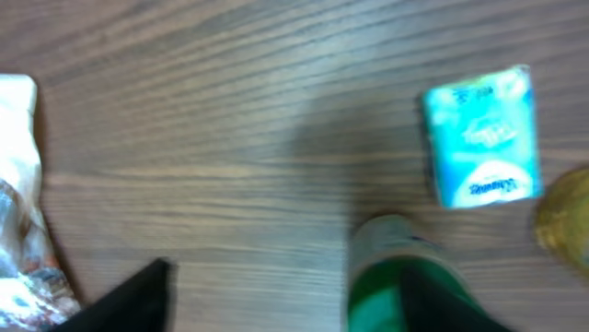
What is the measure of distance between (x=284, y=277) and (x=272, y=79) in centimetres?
15.2

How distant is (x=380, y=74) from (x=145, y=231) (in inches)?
8.78

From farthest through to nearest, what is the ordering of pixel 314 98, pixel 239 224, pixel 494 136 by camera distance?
pixel 239 224
pixel 314 98
pixel 494 136

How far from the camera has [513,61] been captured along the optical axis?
0.176 meters

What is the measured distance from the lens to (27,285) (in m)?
0.250

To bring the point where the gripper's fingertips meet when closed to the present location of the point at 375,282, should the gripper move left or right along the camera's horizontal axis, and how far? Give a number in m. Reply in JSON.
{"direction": "right", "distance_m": 0.041}

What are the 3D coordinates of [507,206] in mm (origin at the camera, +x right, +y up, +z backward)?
(143, -28, -197)

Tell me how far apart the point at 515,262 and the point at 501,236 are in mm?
22

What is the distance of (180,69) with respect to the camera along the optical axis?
0.700 ft

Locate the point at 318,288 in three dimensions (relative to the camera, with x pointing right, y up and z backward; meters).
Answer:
(0.021, -0.098, -0.236)

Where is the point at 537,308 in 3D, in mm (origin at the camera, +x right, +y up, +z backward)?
(173, -102, -209)

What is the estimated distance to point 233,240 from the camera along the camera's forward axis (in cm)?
23.9

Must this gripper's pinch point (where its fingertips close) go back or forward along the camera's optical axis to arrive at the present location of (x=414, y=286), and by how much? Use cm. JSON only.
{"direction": "back", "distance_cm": 1.7}

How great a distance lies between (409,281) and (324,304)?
6.96 inches

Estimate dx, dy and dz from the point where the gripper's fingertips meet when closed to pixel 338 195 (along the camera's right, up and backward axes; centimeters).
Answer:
(3.3, 1.3, -12.0)

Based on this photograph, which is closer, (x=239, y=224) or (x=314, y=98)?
(x=314, y=98)

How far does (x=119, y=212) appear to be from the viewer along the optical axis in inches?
9.95

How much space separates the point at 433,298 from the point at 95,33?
0.871ft

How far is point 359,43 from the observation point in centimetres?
18.9

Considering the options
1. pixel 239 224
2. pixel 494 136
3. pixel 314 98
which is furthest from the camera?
pixel 239 224

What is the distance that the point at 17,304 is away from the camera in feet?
0.859

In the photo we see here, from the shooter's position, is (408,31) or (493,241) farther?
(493,241)

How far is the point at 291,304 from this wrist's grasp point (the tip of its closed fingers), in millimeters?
170

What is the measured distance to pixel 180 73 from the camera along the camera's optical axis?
214mm

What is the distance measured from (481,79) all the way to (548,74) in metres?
0.051

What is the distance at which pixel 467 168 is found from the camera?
0.171 m

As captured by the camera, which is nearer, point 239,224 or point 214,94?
point 214,94
